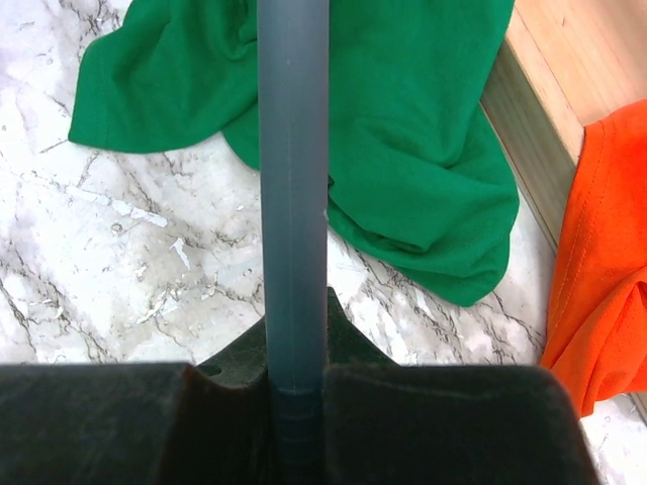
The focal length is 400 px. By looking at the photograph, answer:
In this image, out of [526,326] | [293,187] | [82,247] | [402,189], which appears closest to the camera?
[293,187]

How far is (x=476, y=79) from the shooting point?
0.230 m

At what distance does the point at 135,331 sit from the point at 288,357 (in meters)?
0.199

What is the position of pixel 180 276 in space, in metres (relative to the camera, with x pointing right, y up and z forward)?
(-0.087, -0.019, 0.239)

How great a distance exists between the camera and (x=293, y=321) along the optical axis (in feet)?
0.209

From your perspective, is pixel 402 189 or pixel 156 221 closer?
pixel 402 189

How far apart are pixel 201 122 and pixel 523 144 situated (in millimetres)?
203

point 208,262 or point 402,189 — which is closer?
point 402,189

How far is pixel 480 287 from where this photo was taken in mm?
238

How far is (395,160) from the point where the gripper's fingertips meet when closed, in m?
0.101

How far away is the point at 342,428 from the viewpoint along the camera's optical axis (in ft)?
0.104

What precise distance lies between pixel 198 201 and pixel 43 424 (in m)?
0.227

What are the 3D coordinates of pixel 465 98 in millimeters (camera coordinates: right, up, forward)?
(82, 85, 232)

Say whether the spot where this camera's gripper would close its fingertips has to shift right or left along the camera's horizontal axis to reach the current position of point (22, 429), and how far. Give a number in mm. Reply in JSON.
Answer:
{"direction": "left", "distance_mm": 17}

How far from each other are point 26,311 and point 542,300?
0.318 m

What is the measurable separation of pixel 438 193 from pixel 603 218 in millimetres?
94

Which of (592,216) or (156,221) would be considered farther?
(156,221)

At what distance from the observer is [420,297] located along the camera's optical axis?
0.828 feet

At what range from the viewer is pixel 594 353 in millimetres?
204

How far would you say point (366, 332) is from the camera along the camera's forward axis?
0.246 metres

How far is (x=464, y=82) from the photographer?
233 mm

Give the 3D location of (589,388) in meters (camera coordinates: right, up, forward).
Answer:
(0.140, -0.076, 0.208)

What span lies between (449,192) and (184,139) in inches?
6.40

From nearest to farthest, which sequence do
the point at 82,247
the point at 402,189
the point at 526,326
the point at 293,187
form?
the point at 293,187 < the point at 402,189 < the point at 82,247 < the point at 526,326

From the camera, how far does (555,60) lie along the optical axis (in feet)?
0.934

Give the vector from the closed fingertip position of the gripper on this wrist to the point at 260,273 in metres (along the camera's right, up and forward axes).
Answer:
(-0.033, 0.000, 0.095)

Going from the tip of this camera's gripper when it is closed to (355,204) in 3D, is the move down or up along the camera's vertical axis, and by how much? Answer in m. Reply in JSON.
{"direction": "up", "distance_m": 0.040}
